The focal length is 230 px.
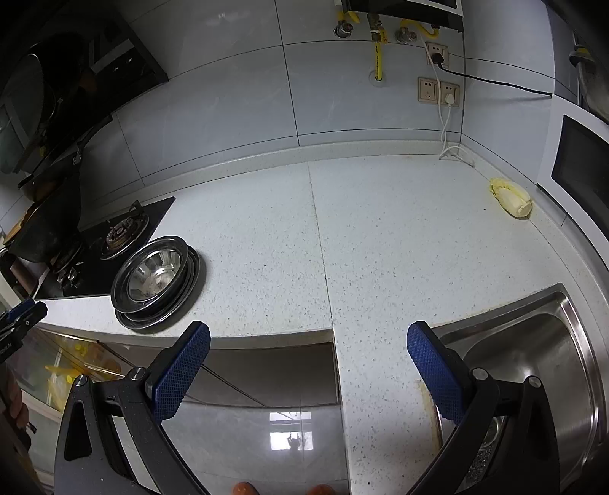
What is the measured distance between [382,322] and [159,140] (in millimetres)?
821

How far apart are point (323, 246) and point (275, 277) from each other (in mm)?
104

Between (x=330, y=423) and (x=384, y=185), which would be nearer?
(x=384, y=185)

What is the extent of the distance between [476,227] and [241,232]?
513mm

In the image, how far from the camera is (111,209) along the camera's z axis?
74.4cm

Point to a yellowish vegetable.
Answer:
(512,198)

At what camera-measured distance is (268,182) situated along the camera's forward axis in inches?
24.80

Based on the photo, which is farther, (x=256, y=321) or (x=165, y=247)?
(x=165, y=247)

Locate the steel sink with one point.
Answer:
(533,365)

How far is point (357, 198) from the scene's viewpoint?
1.700 feet

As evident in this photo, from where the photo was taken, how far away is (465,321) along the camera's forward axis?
275mm

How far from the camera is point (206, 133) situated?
63.3 cm

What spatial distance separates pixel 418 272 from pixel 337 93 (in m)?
0.58

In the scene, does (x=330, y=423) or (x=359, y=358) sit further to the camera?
(x=330, y=423)

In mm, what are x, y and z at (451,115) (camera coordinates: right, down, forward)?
(537, -510, 605)

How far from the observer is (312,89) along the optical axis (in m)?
0.57

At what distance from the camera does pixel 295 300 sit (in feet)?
1.13

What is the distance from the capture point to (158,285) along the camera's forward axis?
0.39 meters

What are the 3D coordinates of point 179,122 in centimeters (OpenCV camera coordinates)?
(-39.2, -43.1, 58.1)
